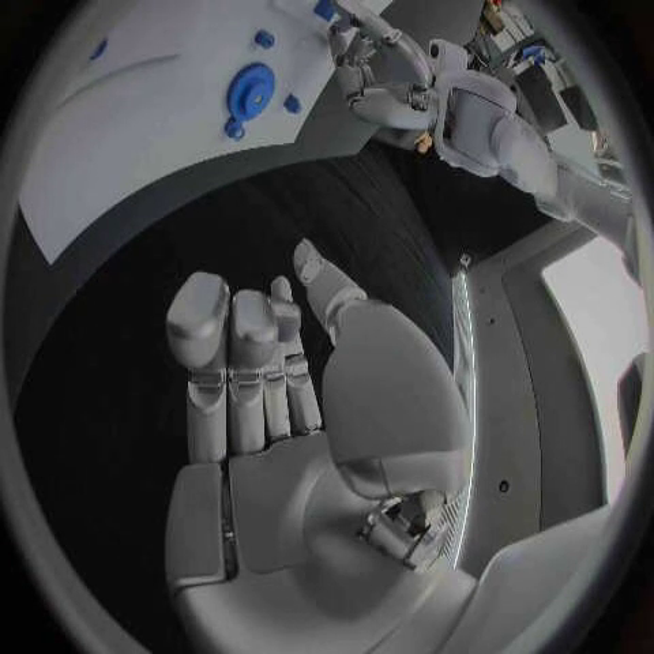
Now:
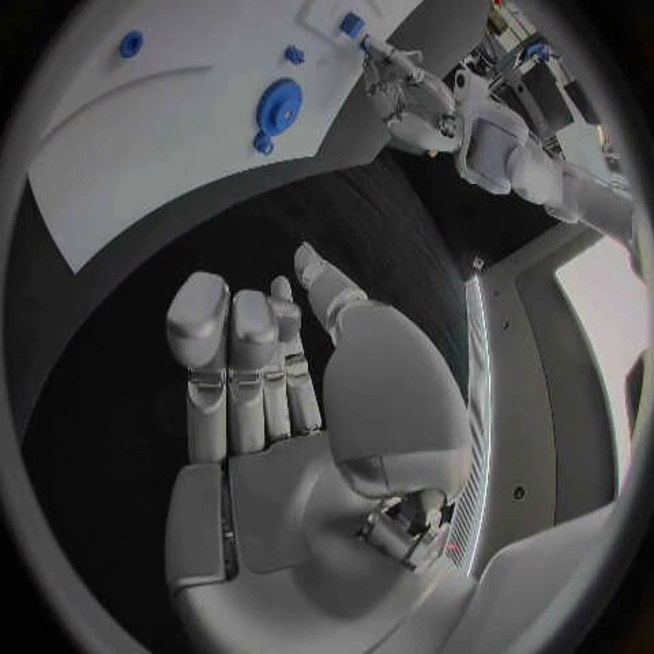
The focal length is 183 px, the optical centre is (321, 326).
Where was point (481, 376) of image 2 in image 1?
[466, 371]
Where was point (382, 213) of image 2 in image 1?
[368, 205]
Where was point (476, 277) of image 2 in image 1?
[462, 273]
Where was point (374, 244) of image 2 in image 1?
[359, 236]
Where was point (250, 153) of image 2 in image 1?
[221, 139]
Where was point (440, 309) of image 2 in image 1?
[426, 303]
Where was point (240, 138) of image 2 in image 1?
[211, 124]
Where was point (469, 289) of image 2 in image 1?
[455, 285]
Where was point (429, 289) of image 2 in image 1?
[415, 283]
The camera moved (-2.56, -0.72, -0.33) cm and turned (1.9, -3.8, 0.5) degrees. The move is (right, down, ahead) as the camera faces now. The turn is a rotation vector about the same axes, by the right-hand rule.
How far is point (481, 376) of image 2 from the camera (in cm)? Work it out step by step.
Same point in image 1: (466, 371)
Lens distortion: too large to triangulate
Depth by eye: about 132.6 cm
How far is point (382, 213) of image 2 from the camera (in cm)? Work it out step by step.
Same point in image 1: (368, 205)
Lens distortion: too large to triangulate
Depth by eye: about 133.7 cm
